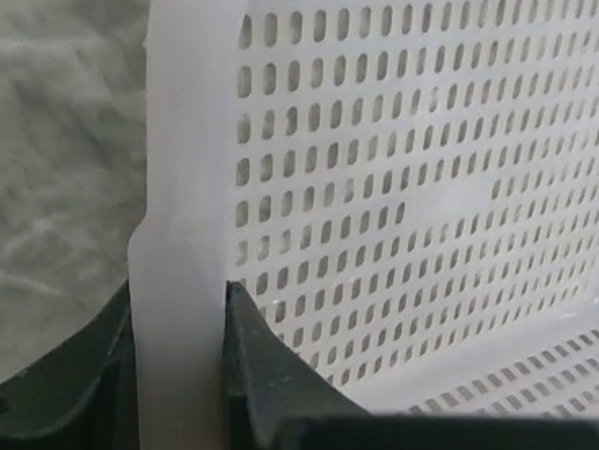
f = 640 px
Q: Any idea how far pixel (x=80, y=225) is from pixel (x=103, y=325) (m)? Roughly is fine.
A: That's roughly 0.10m.
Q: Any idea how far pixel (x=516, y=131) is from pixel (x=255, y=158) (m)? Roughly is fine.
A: That's roughly 0.14m.
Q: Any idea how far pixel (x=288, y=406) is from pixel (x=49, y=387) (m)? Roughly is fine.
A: That's roughly 0.03m.
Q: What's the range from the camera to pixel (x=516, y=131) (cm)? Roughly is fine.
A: Its depth is about 30cm.
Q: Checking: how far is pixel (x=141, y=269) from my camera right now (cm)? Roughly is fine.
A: Maybe 11cm.
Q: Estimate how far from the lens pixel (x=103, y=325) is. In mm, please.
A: Maybe 106mm.
